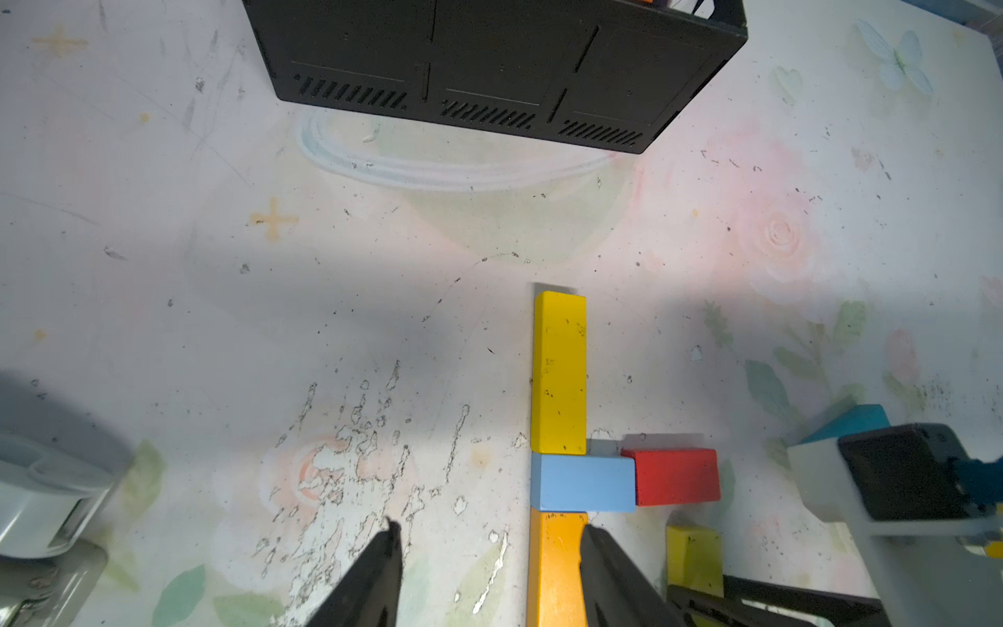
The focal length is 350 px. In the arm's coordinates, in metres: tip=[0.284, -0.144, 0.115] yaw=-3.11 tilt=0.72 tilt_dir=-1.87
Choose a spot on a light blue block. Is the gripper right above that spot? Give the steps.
Light blue block: at (584, 483)
Spot straight below the gripper: (440, 466)
Error right in the picture: about 0.079 m
Error up in the picture: about -0.010 m
Picture right, in the arm's axes = (cos(yaw), sin(yaw)) = (cos(-3.11), sin(-3.11)) = (-1.000, -0.032)
Picture up, in the arm's axes = (-sin(yaw), cos(yaw)) = (0.032, -1.000)
Move = error right * picture right + error up * picture up = 0.079 * (-1.000, -0.032) + (-0.010) * (0.032, -1.000) = (-0.079, 0.007) m
Goal = tip + move = (0.284, -0.144) + (-0.079, 0.007) = (0.205, -0.137) m
Length of the move = sqrt((-0.079)^2 + 0.007^2) = 0.079 m
Lined up (within 0.02 m)? 0.079 >= 0.02, so no
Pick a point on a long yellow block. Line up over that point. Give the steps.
Long yellow block: at (558, 374)
Spot straight below the gripper: (440, 466)
Error right in the picture: about 0.066 m
Error up in the picture: about 0.047 m
Picture right, in the arm's axes = (cos(yaw), sin(yaw)) = (cos(-3.11), sin(-3.11)) = (-1.000, -0.032)
Picture up, in the arm's axes = (-sin(yaw), cos(yaw)) = (0.032, -1.000)
Move = error right * picture right + error up * picture up = 0.066 * (-1.000, -0.032) + 0.047 * (0.032, -1.000) = (-0.064, -0.049) m
Goal = tip + move = (0.284, -0.144) + (-0.064, -0.049) = (0.220, -0.193) m
Length of the move = sqrt((-0.064)^2 + (-0.049)^2) = 0.081 m
Already lined up (within 0.02 m)? 0.081 >= 0.02, so no
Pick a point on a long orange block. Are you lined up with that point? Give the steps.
Long orange block: at (556, 571)
Spot straight below the gripper: (440, 466)
Error right in the picture: about 0.060 m
Error up in the picture: about -0.052 m
Picture right, in the arm's axes = (cos(yaw), sin(yaw)) = (cos(-3.11), sin(-3.11)) = (-1.000, -0.032)
Picture up, in the arm's axes = (-sin(yaw), cos(yaw)) = (0.032, -1.000)
Move = error right * picture right + error up * picture up = 0.060 * (-1.000, -0.032) + (-0.052) * (0.032, -1.000) = (-0.062, 0.050) m
Goal = tip + move = (0.284, -0.144) + (-0.062, 0.050) = (0.222, -0.094) m
Length of the move = sqrt((-0.062)^2 + 0.050^2) = 0.080 m
Lined up (within 0.02 m)? 0.080 >= 0.02, so no
